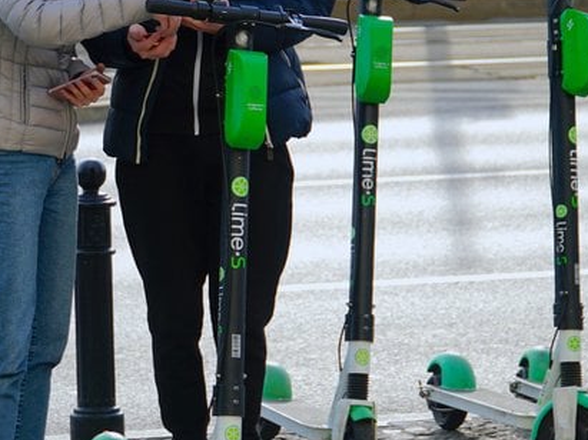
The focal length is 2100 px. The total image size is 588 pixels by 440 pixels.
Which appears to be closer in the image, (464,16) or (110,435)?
(110,435)

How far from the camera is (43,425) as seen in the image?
5.31 meters

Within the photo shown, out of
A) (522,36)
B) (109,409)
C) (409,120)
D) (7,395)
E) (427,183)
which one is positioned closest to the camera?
(7,395)

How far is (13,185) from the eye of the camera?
5.00 metres

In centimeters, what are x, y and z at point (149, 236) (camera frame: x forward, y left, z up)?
(538, 37, -4)

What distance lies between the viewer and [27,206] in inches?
198

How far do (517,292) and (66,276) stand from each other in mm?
3958

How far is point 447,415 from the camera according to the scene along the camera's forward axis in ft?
21.3

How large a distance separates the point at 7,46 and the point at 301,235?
5.34 metres

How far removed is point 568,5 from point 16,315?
1.99 meters

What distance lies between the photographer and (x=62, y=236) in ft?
17.0

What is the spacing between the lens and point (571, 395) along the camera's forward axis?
6.03 meters

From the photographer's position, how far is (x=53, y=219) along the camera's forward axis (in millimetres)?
5158

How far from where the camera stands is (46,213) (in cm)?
516

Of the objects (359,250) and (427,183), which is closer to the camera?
(359,250)

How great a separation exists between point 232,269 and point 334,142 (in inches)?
329

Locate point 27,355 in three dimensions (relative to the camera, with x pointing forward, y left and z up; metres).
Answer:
(5.16, 0.66, -0.33)

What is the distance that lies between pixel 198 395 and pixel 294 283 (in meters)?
3.61

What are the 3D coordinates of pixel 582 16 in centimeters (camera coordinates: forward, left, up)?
(591, -81, 57)

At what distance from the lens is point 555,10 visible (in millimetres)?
6076

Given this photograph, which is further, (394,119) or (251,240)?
(394,119)

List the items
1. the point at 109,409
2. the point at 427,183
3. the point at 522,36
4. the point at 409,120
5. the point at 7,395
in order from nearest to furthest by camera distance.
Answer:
the point at 7,395 → the point at 109,409 → the point at 427,183 → the point at 409,120 → the point at 522,36

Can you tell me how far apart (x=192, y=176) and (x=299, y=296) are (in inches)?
139
